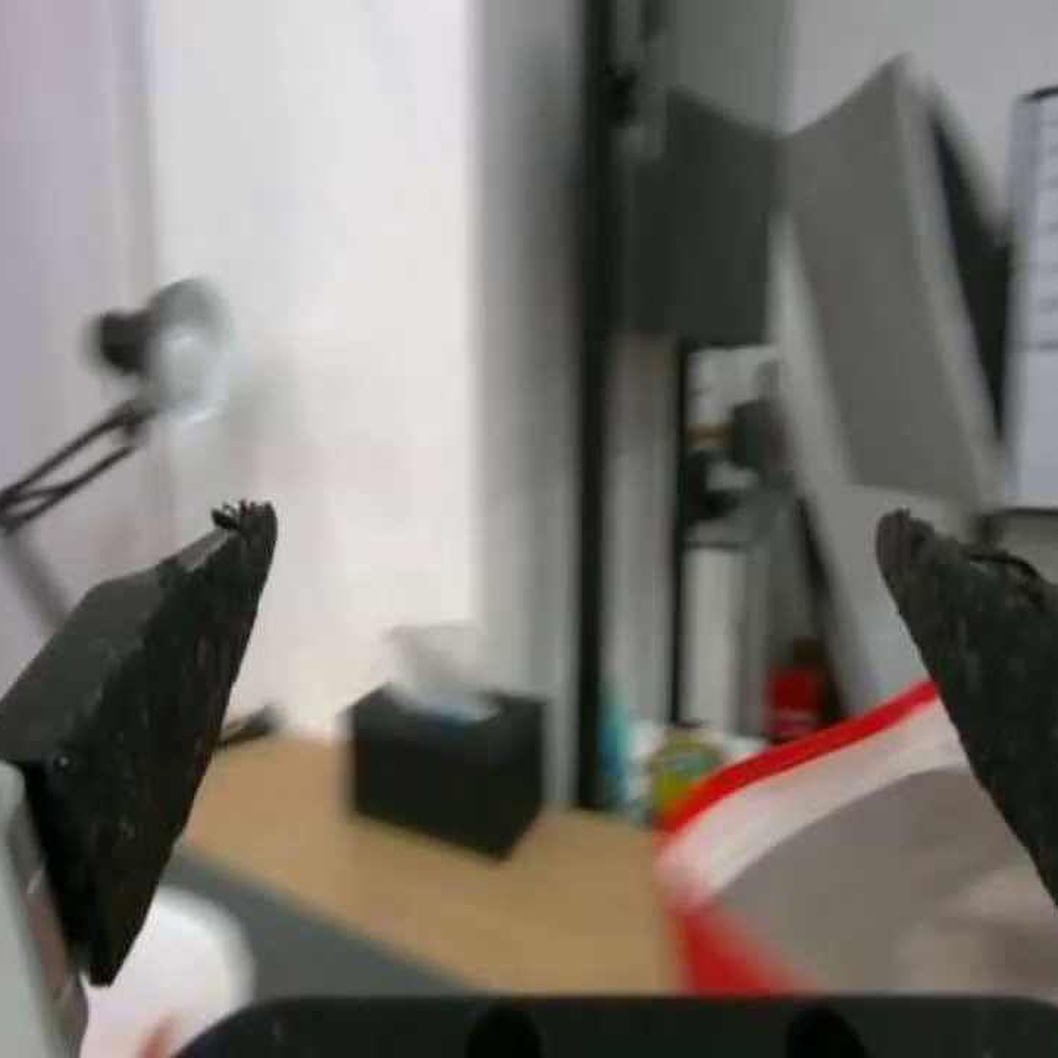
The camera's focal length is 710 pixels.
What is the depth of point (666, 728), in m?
1.454
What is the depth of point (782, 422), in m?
2.477
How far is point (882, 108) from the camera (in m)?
1.320
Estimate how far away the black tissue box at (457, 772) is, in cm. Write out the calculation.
Physical size ≈ 20.9 cm
Opposite edges: (351, 766), (542, 778)
Size in the image = √((542 - 351)² + (778 - 766)²) = 191 px
Distance = focal length × physical size / size in the image = 710 × 20.9 / 191 = 77.7 cm
